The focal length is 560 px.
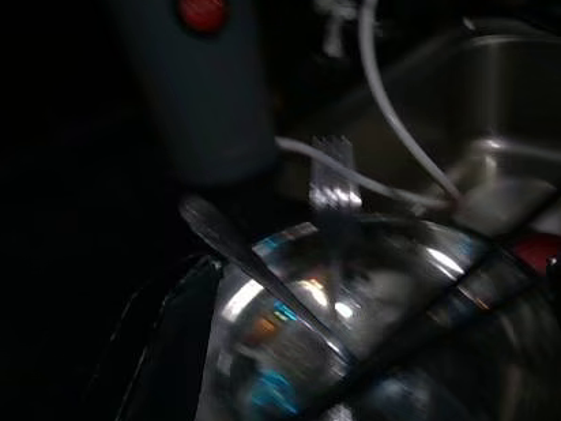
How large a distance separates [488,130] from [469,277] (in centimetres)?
53.4

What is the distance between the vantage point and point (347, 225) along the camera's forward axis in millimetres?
281

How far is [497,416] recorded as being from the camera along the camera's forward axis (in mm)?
216

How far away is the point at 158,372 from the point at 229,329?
7.63 inches

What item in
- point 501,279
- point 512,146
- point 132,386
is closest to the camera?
point 132,386

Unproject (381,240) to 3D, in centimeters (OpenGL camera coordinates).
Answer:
(5.2, -1.5, -28.1)

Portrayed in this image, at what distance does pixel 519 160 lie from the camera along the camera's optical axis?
0.740 m

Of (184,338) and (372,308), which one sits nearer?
(184,338)

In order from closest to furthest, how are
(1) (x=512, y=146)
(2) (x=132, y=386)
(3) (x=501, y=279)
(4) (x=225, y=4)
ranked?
(2) (x=132, y=386) → (3) (x=501, y=279) → (4) (x=225, y=4) → (1) (x=512, y=146)

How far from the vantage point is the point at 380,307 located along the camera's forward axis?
0.886 feet

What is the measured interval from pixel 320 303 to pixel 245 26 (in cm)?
28.0

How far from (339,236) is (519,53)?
539mm

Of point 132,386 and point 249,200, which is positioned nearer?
point 132,386

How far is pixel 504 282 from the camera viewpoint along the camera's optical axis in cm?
24.8

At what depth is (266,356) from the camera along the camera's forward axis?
0.859 ft

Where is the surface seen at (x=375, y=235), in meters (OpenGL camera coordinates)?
(0.049, -0.012, -0.283)

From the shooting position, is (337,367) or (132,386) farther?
(337,367)

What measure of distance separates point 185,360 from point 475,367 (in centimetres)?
18.4

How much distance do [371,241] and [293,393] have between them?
85mm

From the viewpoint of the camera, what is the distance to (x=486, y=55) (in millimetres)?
707

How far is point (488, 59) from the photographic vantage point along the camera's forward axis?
0.708m

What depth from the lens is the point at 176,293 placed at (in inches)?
3.46

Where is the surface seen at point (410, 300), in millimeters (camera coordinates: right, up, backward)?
(64, -44, -266)
